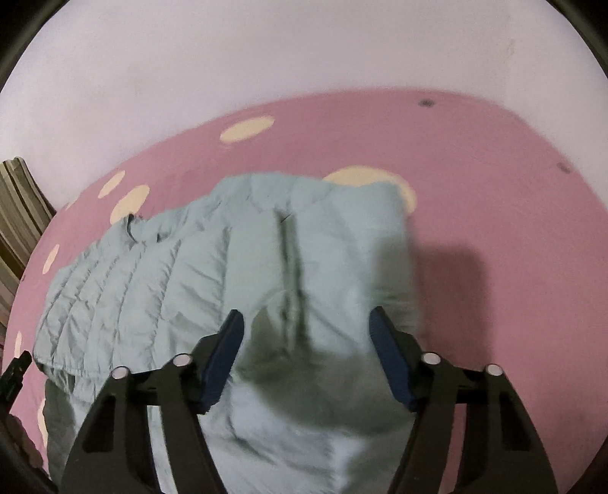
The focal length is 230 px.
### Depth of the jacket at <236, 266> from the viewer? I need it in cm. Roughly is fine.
roughly 16 cm

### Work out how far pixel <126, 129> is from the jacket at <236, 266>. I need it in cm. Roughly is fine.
roughly 64 cm

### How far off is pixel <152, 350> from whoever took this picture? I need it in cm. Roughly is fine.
roughly 13 cm

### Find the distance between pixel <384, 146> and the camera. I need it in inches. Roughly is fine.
roughly 10 in

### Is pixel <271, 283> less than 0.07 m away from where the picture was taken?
no

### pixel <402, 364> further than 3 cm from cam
yes

